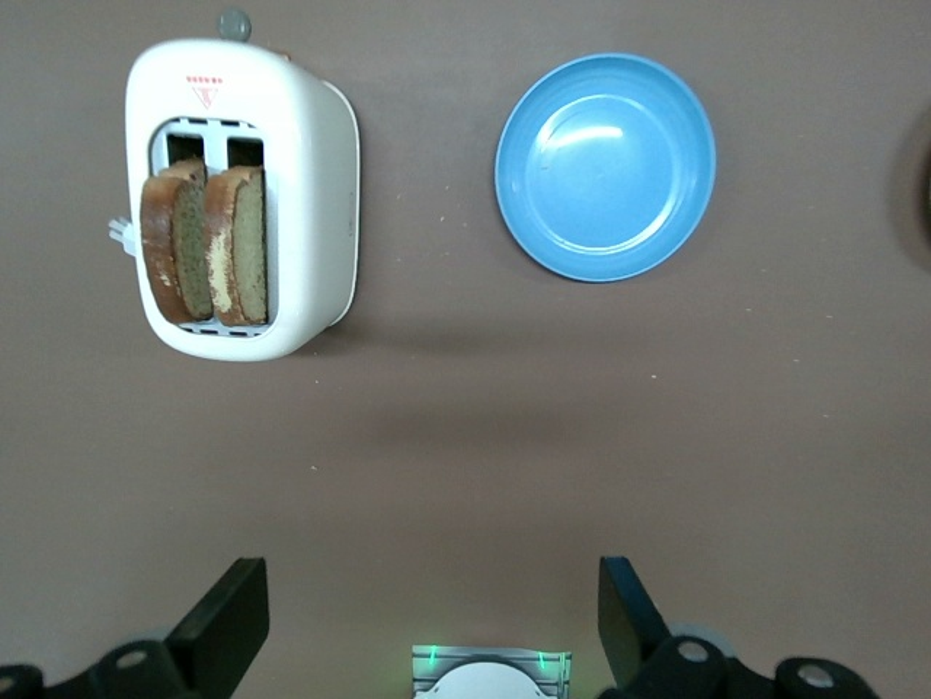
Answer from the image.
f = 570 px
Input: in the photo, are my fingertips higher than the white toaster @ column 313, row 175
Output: no
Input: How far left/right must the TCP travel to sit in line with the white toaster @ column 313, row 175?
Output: left 3.9 in
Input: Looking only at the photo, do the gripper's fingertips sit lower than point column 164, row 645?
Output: no
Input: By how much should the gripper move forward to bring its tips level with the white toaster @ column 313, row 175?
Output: 9.7 in
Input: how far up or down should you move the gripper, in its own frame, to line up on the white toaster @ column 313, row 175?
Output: up 6.6 in
